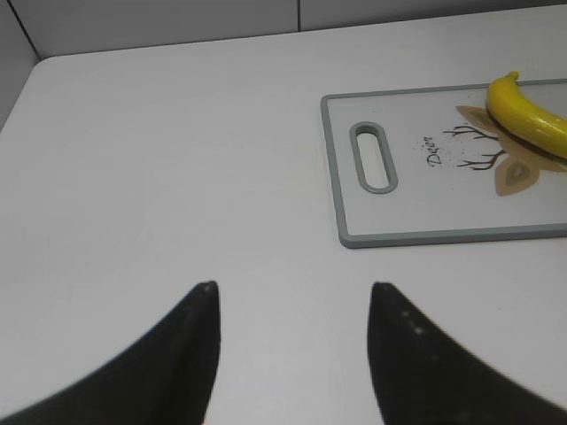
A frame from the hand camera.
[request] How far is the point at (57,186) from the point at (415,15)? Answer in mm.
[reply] 552
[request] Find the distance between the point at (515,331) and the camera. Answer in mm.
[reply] 345
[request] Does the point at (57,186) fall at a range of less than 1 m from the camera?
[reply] yes
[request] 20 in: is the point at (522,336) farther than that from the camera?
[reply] no
